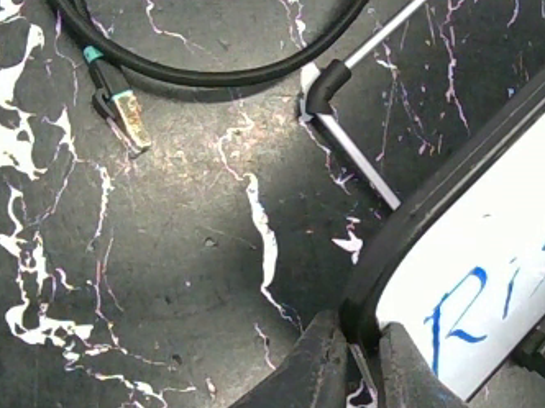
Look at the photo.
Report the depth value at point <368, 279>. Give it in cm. 12.3
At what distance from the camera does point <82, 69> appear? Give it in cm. 29.5
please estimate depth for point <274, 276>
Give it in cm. 30.6
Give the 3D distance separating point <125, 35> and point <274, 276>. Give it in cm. 11.5
